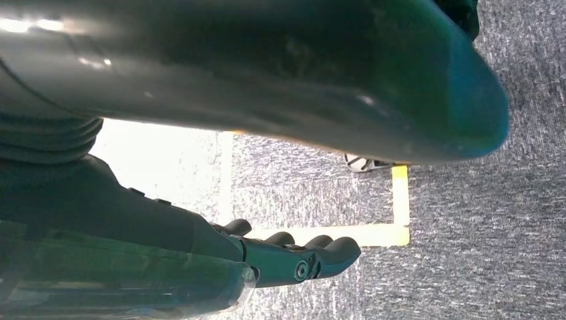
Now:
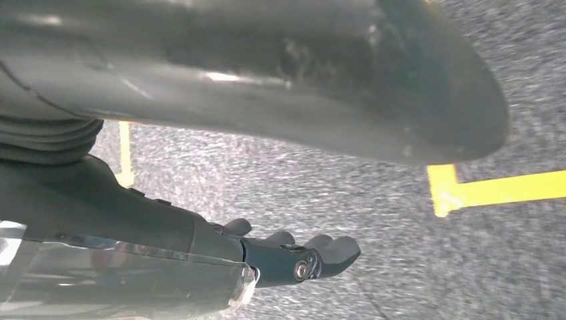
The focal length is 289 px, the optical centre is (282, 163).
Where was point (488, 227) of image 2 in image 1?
out of view
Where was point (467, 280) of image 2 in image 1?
out of view
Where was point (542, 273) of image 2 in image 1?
out of view
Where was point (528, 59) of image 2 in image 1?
out of view
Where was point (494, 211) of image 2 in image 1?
out of view
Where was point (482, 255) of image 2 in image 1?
out of view
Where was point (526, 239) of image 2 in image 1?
out of view
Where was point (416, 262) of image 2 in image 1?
out of view
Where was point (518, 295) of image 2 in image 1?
out of view
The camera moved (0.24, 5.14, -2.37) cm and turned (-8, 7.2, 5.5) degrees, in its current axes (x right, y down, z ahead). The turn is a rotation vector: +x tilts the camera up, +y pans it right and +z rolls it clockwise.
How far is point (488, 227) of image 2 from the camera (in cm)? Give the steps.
In image 1: out of view, so can't triangulate
Depth by eye ~ 48.5 cm
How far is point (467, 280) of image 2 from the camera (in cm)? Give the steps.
In image 1: out of view, so can't triangulate
Depth by eye ~ 49.6 cm
